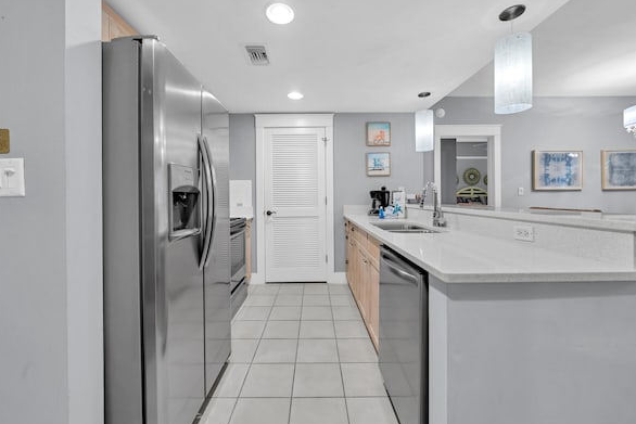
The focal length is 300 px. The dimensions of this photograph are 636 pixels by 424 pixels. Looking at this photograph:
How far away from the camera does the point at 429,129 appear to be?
9.65 feet

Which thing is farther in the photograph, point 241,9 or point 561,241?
point 241,9

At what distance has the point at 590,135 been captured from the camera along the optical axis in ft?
14.9

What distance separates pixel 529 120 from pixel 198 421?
541 cm

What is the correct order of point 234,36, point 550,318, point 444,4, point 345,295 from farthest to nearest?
point 345,295 → point 234,36 → point 444,4 → point 550,318

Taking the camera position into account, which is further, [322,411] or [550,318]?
[322,411]

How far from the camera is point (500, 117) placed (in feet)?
14.8

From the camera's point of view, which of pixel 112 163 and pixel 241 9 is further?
pixel 241 9

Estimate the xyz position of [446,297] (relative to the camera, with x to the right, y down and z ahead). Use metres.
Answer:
(0.43, 0.28, 1.00)

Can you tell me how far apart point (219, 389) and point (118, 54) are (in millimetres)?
1828

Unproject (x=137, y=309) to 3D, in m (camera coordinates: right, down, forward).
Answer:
(-0.68, 0.37, 1.15)

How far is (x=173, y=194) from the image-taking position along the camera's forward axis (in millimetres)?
1298

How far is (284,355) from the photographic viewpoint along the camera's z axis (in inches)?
89.0

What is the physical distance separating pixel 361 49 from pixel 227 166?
149 cm

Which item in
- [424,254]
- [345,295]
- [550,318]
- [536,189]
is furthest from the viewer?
[536,189]

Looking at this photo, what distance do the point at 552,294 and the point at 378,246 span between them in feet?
3.86

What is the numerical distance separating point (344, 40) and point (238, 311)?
8.95ft

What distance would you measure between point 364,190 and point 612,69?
3.26 metres

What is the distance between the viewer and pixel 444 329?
1.01m

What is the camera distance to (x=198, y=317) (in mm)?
1555

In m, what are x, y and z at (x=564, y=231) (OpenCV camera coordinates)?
(1.07, 0.08, 1.30)

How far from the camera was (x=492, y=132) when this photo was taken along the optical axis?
452cm

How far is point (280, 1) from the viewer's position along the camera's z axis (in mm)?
1903
